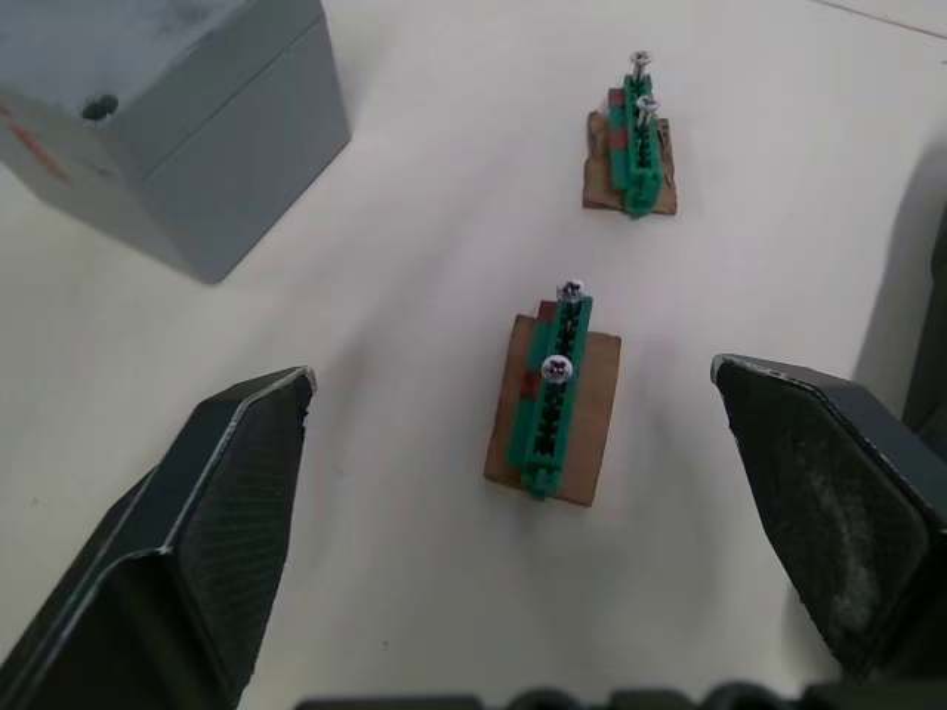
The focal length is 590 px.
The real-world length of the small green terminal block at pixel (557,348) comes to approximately 47 millimetres.
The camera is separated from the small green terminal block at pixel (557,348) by 131 millimetres.
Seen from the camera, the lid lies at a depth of 120 millimetres.
